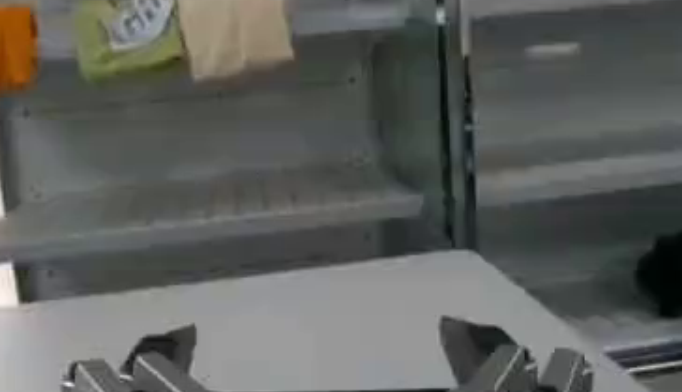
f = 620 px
Let me know the depth of pixel (257, 126).
[a] 8 feet [b] 5 feet [c] 3 feet

b

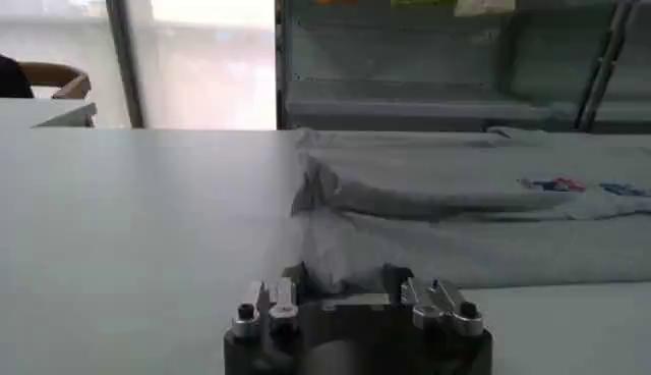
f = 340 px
Let me know the depth of pixel (441, 230). (Unit: feet) Roughly is fine.

1 foot.

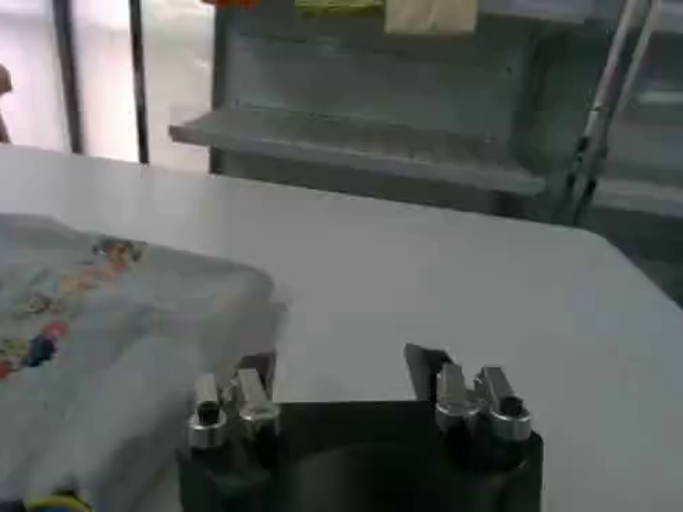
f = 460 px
Let me know the depth of pixel (544, 157).
[a] 7 feet [b] 2 feet [c] 1 foot [d] 4 feet

d

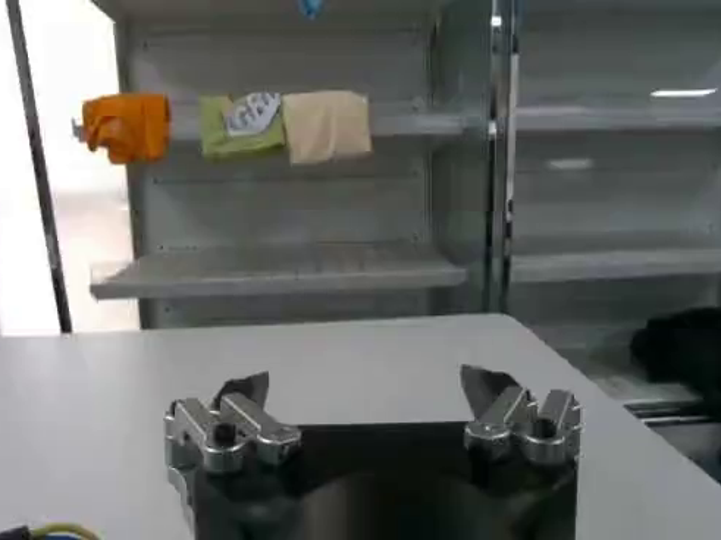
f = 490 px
Let me know the depth of pixel (605, 151).
[a] 10 feet [b] 5 feet

b

